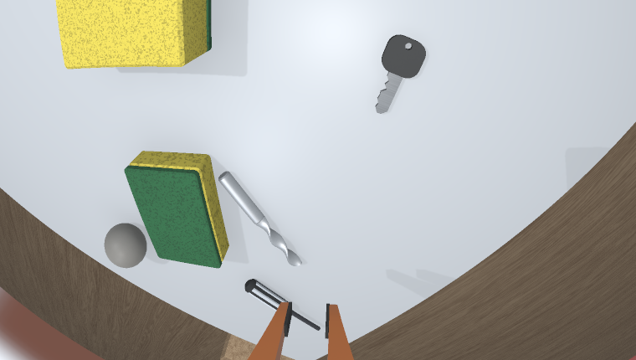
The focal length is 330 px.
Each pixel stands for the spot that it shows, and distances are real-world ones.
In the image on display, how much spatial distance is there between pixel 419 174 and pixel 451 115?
0.047 meters

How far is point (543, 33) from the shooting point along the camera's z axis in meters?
0.146

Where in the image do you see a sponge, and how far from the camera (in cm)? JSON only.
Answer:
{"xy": [179, 206], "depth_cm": 21.8}

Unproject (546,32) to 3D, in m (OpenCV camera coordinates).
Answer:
(0.135, -0.087, 0.146)

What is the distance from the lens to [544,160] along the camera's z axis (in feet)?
0.635

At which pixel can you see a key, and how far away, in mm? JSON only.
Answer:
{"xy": [399, 67], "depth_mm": 171}

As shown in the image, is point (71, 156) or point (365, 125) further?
point (71, 156)

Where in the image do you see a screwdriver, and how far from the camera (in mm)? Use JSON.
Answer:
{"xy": [271, 299], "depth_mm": 297}

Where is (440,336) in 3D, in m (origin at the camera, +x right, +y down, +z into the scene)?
(0.726, 0.921, 1.681)

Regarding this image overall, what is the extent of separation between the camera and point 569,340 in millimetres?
1720

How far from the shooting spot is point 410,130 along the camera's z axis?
0.196 metres

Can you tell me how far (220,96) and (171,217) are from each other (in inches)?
3.85

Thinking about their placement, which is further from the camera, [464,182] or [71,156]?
[71,156]

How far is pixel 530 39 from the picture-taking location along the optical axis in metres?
0.151

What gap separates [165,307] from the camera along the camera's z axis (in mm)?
1845

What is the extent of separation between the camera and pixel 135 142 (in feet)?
0.734

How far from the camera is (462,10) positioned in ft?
0.491

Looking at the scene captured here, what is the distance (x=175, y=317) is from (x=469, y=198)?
7.194 ft

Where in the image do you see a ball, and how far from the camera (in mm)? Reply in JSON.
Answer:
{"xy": [125, 245], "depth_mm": 249}

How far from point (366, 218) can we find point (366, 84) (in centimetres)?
10.3
